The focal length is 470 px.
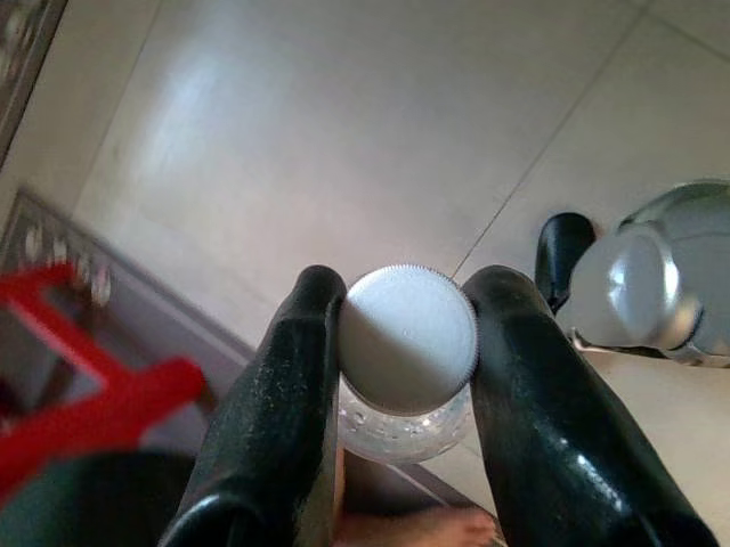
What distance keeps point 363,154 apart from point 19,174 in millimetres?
647

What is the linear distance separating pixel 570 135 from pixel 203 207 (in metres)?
0.547

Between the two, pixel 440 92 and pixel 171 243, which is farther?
pixel 171 243

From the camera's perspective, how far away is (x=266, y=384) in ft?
0.202

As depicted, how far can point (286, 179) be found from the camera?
0.696 meters

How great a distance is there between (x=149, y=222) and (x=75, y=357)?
248mm

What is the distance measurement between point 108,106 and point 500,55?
623 millimetres

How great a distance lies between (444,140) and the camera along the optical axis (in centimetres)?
62.9

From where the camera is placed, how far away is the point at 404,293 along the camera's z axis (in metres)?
0.087

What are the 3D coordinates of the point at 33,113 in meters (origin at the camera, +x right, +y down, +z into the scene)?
(-0.588, -0.275, 0.811)

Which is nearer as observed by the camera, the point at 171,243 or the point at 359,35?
the point at 359,35

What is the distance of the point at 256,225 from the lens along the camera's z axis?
0.722 m

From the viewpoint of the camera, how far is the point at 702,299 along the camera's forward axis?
231mm

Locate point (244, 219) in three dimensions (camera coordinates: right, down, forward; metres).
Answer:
(-0.195, -0.080, 0.726)

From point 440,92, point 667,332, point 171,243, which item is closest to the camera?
point 667,332

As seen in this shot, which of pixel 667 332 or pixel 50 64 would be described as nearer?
pixel 667 332

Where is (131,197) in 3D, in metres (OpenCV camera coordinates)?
(-0.399, -0.122, 0.779)

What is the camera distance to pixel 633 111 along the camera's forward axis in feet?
1.887

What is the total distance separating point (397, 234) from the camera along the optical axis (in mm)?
664

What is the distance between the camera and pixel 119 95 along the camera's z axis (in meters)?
0.760

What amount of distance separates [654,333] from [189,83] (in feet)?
2.330

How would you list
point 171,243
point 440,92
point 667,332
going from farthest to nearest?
1. point 171,243
2. point 440,92
3. point 667,332

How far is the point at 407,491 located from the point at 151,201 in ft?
2.035
